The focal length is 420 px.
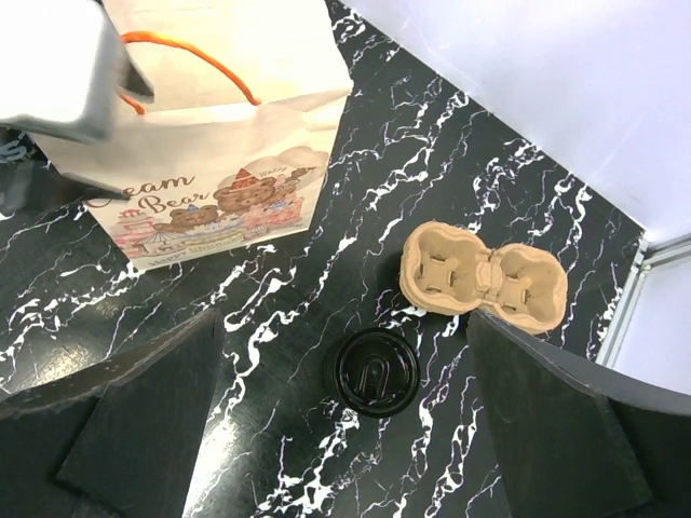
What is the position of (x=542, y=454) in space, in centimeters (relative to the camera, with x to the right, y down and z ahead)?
(4.3, 4.3, 9.4)

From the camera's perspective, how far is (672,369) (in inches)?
21.66

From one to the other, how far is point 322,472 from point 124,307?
0.952 ft

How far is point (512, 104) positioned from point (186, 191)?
535 mm

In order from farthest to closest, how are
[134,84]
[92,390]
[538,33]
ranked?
[538,33]
[134,84]
[92,390]

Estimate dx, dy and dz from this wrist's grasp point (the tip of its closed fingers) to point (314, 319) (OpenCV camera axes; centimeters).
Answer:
(-4.1, 5.0, 37.2)

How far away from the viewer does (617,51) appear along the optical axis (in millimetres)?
521

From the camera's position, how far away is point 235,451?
18.02 inches

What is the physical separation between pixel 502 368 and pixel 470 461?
0.461m

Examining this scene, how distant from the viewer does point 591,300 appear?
627 mm

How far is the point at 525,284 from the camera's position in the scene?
1.871 feet

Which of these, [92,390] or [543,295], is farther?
[543,295]

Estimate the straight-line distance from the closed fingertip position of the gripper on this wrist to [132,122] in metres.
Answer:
0.205

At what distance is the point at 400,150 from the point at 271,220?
24.8cm

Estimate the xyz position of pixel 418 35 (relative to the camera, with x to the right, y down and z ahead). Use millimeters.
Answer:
(108, -359, 660)

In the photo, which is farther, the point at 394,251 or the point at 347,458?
the point at 394,251

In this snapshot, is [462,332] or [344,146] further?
[344,146]

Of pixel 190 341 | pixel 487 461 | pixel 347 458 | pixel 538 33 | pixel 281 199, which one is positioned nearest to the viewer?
pixel 190 341

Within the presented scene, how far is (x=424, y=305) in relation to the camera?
502 mm

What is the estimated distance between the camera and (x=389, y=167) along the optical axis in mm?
614

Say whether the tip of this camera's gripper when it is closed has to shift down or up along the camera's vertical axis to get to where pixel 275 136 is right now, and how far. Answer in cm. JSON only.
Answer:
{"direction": "up", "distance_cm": 11.7}

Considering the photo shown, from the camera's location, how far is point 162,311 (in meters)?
0.483

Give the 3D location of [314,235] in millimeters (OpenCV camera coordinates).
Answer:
(-46, -36, 555)

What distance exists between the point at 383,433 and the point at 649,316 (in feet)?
1.510

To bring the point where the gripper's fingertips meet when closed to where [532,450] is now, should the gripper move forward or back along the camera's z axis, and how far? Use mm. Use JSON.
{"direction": "back", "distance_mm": 51}

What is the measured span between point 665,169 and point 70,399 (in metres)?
0.748

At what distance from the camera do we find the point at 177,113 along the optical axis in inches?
10.59
